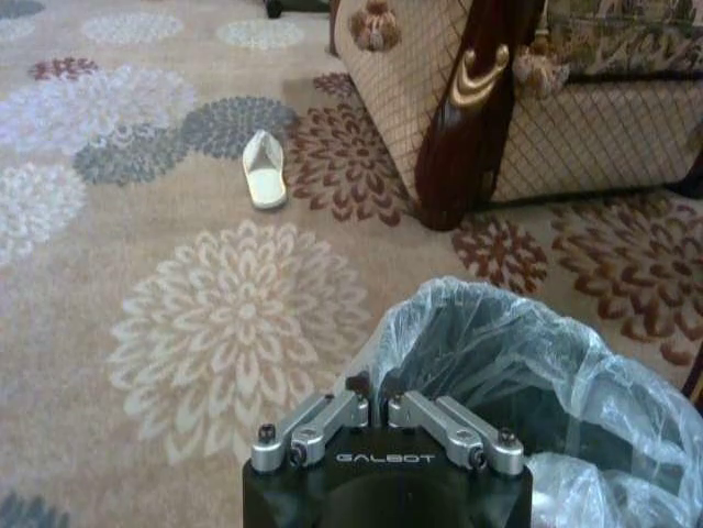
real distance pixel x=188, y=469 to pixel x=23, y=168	79.1 cm
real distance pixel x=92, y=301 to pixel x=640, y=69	110.8 cm
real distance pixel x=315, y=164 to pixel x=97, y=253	53.4 cm
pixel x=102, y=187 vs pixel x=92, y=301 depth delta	20.5 cm
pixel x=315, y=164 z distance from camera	99.6 cm
